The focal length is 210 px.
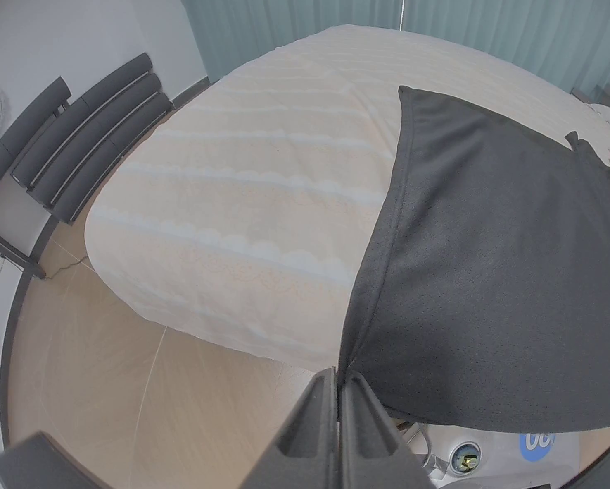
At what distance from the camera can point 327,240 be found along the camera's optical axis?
0.542 feet

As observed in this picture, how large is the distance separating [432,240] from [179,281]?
0.729 ft

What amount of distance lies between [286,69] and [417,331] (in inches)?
21.90

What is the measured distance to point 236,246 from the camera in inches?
6.97

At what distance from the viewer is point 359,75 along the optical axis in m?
0.35

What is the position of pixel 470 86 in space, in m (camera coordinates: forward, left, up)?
(0.328, -0.348, 0.365)

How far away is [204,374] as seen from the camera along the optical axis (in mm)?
525

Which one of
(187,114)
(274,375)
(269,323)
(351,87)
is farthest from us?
(274,375)

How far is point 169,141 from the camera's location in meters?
0.29

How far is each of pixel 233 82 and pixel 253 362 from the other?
671 mm

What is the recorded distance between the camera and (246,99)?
1.116 ft

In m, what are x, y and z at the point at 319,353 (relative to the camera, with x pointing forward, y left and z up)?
(0.155, -0.009, -0.085)

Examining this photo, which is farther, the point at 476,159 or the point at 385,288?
the point at 476,159

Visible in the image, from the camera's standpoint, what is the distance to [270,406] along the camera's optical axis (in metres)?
0.46

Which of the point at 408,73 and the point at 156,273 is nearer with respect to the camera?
the point at 156,273

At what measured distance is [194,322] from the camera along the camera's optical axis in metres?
0.21

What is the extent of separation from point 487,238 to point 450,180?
7.0 centimetres

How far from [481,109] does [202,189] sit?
43.6cm

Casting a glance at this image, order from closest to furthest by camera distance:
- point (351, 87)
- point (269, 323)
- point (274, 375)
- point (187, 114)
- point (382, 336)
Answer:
point (382, 336) < point (269, 323) < point (351, 87) < point (187, 114) < point (274, 375)

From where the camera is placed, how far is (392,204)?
16.7cm

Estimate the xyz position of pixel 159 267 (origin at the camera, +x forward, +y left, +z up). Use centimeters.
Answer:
(19.6, 14.7, -2.1)

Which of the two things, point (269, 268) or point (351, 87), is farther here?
point (351, 87)

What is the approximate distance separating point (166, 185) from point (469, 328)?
0.33 metres
